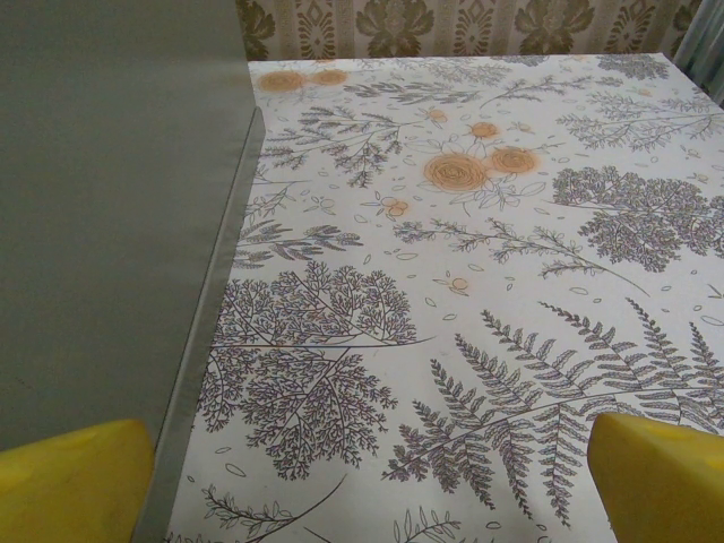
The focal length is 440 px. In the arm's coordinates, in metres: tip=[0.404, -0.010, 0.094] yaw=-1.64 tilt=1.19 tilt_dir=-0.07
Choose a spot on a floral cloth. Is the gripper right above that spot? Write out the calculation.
Floral cloth: at (479, 263)
Where the gripper would land: (374, 532)
Offset right in the image ≈ 0.059 m
Offset up in the image ≈ 0.123 m
Image right, in the arm's axes = (cos(yaw), sin(yaw)) = (cos(-1.64), sin(-1.64)) = (-0.069, -0.998)
Image up, in the arm's axes = (-sin(yaw), cos(yaw)) = (0.998, -0.069)
Move = offset right × image right + offset up × image up = 0.059 × (-0.069, -0.998) + 0.123 × (0.998, -0.069) = (0.119, -0.067) m
Target = tip + move = (0.404, -0.010) + (0.119, -0.067) = (0.523, -0.077) m
Distance to move = √(0.119² + (-0.067)²) = 0.137 m
Lined up (within 0.02 m)? 0.137 ≥ 0.02, so no
